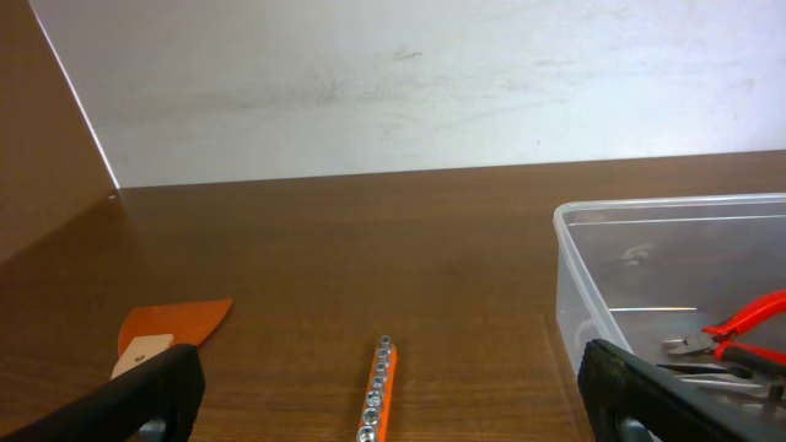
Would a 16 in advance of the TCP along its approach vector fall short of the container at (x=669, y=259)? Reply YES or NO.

NO

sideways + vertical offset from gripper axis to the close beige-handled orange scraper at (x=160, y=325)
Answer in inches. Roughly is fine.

left: 8 in, down: 7 in

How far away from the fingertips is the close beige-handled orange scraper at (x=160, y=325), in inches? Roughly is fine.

~14 in

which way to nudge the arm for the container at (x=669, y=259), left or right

right

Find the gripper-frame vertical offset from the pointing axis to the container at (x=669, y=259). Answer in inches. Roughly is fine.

down: 3 in

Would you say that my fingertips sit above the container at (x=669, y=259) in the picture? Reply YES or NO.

NO

